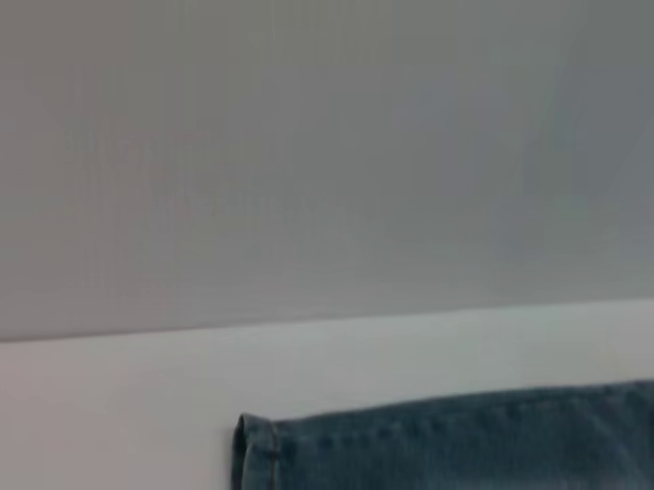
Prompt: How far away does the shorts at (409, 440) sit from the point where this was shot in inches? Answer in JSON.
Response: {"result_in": 14.7}

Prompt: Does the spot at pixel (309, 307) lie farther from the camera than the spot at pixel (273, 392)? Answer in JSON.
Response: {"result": true}

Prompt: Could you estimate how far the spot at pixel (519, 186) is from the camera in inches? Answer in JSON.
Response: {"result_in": 17.5}

